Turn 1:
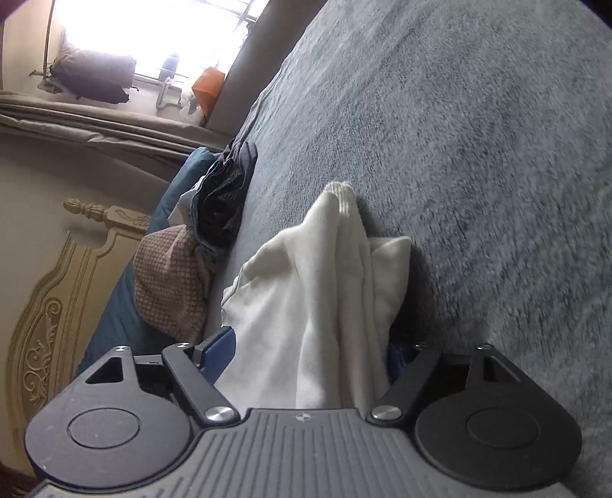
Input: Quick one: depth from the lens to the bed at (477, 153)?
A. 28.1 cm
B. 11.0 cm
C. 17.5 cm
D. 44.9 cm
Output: B
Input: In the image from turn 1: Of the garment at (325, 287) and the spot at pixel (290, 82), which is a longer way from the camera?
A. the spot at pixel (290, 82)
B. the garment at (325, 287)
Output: A
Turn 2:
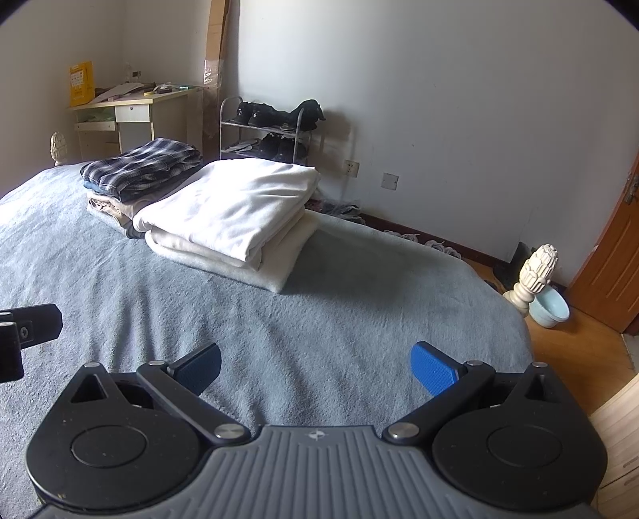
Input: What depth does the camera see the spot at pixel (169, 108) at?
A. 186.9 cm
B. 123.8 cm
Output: B
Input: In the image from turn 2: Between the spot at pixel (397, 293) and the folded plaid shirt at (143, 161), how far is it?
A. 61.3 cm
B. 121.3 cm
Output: A
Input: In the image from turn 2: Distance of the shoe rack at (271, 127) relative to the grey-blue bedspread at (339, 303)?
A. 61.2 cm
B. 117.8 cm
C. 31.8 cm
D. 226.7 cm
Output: B
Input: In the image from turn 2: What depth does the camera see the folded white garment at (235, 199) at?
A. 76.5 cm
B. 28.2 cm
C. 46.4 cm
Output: C
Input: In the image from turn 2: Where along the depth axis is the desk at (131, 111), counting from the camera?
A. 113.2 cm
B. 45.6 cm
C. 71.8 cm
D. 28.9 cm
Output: A
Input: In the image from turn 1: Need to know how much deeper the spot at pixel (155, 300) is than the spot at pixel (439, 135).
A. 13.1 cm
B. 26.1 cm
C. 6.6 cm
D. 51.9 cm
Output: D
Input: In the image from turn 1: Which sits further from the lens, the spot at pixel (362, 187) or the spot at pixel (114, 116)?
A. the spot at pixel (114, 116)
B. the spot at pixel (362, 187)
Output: A
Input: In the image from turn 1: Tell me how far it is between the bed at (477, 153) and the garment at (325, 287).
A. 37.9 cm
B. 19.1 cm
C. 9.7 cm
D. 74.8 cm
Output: C
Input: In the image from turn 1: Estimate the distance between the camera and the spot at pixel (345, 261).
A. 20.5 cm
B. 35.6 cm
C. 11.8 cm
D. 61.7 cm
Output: C
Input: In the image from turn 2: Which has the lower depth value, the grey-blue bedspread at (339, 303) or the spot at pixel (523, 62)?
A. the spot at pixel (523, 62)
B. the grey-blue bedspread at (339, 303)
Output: B
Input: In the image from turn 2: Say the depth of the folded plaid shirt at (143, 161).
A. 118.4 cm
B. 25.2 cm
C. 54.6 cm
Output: C
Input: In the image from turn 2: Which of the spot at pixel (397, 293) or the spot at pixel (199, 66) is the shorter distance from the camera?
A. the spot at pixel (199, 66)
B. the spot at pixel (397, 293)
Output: B
